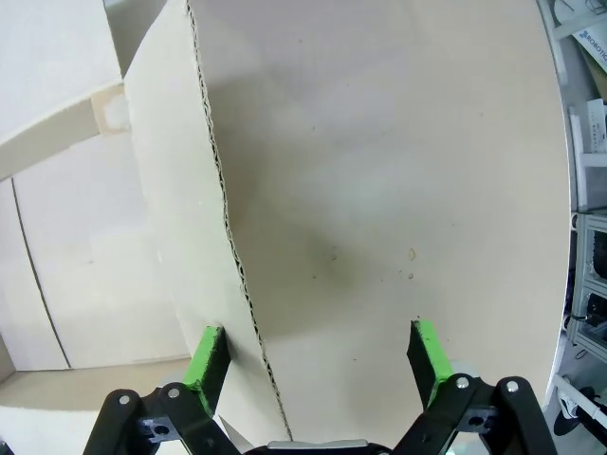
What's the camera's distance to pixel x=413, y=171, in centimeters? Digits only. 31.0
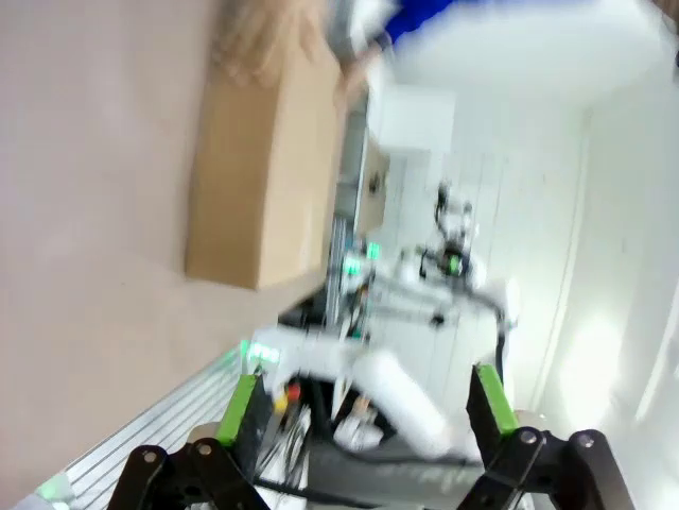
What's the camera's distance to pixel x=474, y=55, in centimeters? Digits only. 229.6
